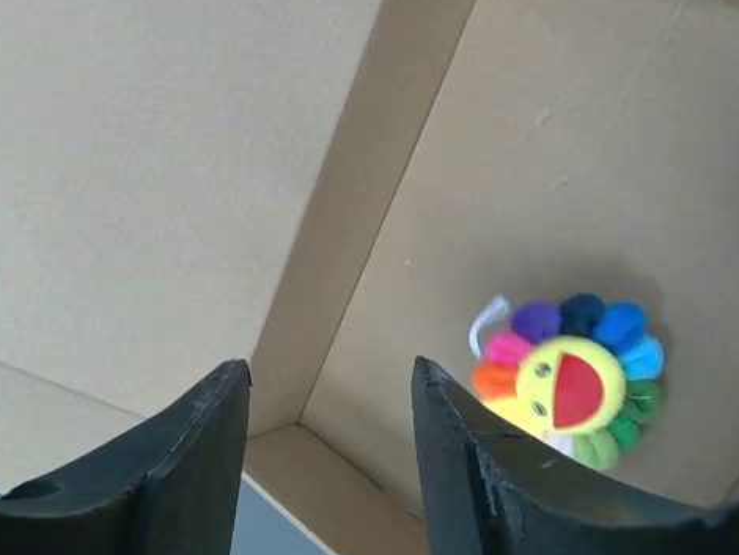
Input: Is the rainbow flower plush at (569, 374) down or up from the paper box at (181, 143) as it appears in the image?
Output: down
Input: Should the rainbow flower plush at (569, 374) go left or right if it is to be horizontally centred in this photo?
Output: left
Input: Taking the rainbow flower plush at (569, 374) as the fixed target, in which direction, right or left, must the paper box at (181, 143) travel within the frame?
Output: right
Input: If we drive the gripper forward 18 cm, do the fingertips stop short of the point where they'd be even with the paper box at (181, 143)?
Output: no
